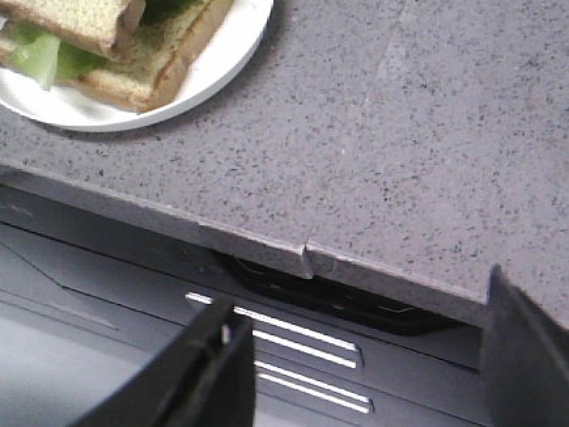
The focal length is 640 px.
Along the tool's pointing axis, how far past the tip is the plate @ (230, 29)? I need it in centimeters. 29.1 cm
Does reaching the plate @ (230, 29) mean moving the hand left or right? Left
